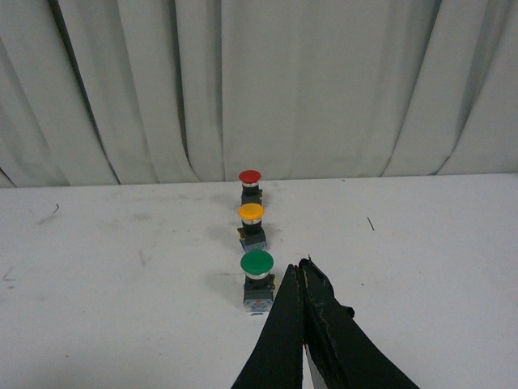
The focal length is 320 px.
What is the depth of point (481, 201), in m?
0.600
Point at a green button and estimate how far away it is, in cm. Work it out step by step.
Location: (256, 262)
Opposite edges: (240, 262), (273, 262)
Apparent size = 273 - 240 = 33 px
True size ≈ 3.6 cm
Distance from the camera = focal length * true size / apparent size = 320 * 3.6 / 33 = 34.9 cm
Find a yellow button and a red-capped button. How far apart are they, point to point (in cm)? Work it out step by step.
Yellow button: pixel (251, 211), depth ≈ 45.5 cm
Red-capped button: pixel (248, 176), depth ≈ 55.1 cm
Offset in the image plane ≈ 5.6 cm
Depth offset = 55.1 - 45.5 = 9.6 cm
Straight-line distance = sqrt(offset in the image plane^2 + depth offset^2) = sqrt(5.6^2 + 9.6^2) = 11.1 cm
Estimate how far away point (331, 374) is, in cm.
6.7
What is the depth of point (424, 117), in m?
0.600
